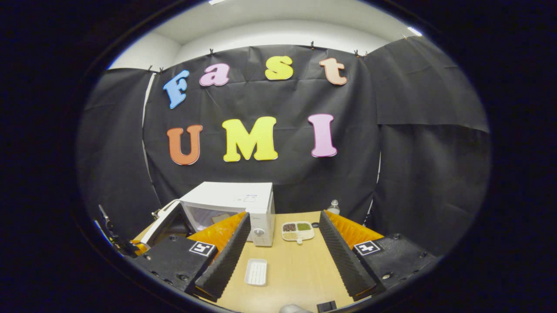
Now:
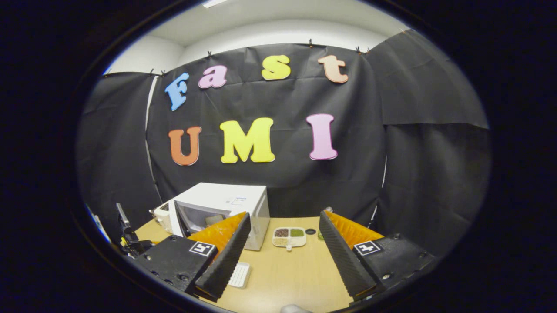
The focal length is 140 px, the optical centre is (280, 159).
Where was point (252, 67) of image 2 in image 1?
[255, 66]
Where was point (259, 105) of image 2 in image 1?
[262, 105]
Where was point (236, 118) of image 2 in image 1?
[239, 117]
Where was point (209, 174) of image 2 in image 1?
[210, 173]
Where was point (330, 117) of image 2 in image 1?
[331, 117]
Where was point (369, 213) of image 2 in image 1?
[366, 206]
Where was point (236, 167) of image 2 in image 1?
[238, 165]
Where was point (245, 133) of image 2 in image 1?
[248, 131]
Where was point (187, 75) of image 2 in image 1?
[187, 73]
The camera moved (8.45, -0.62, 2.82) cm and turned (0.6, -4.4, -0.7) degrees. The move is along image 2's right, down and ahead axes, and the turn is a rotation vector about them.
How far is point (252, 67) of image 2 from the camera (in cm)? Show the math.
Match in image 1: (255, 66)
Lens distortion: too large to triangulate
Depth: about 74.3 cm
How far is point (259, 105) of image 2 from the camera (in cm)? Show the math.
Match in image 1: (262, 105)
Lens distortion: too large to triangulate
Depth: about 81.6 cm
